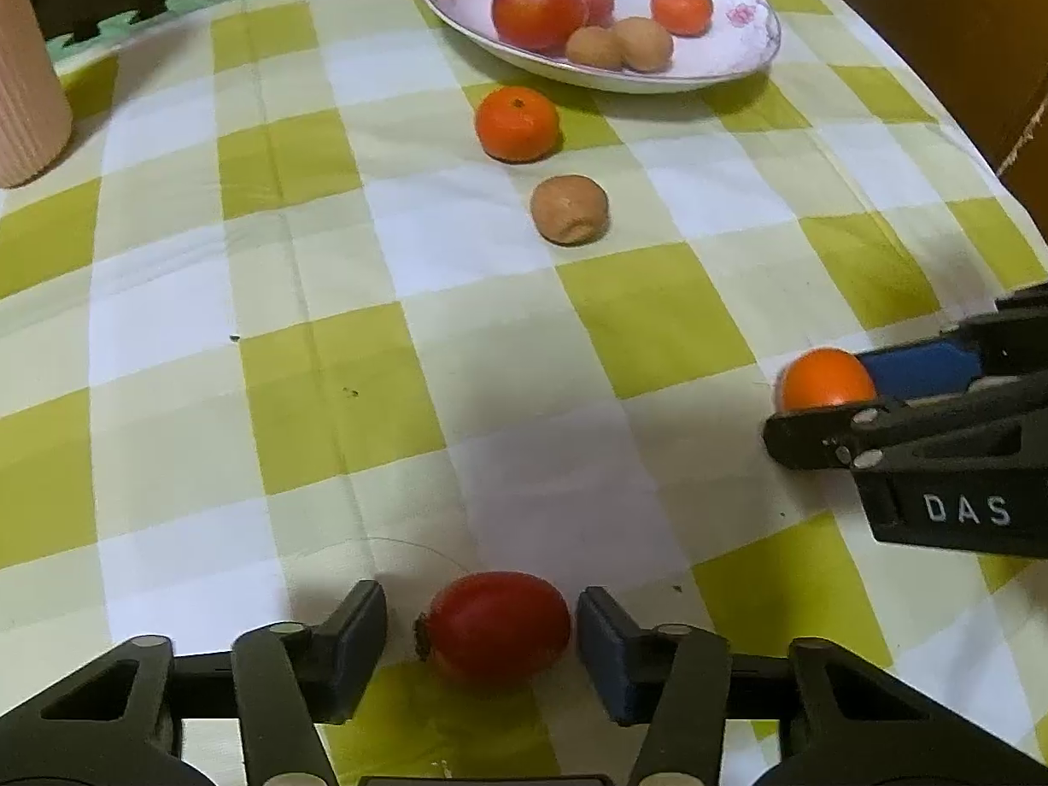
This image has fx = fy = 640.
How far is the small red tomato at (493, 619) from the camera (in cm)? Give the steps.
Actual span ≈ 2.7 cm
Opposite edges: (493, 571), (493, 686)
Apparent span = 686 - 571 = 115 px
Distance from the camera = focal length · actual span / apparent span = 640 · 2.7 / 115 = 15.0 cm
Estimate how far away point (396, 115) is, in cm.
25.0
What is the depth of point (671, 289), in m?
0.221
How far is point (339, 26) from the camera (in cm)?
27.7
